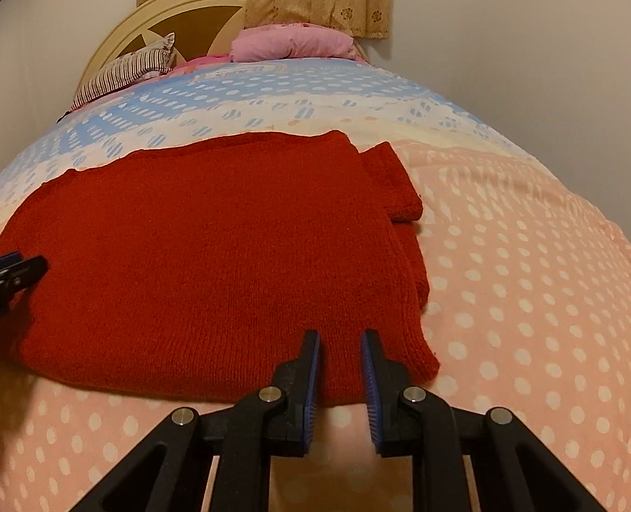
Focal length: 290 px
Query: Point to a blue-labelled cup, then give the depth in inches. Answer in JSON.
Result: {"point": null, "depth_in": null}
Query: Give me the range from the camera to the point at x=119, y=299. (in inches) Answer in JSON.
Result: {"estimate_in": 4.5}
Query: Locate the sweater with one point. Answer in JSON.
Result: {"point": [194, 247]}
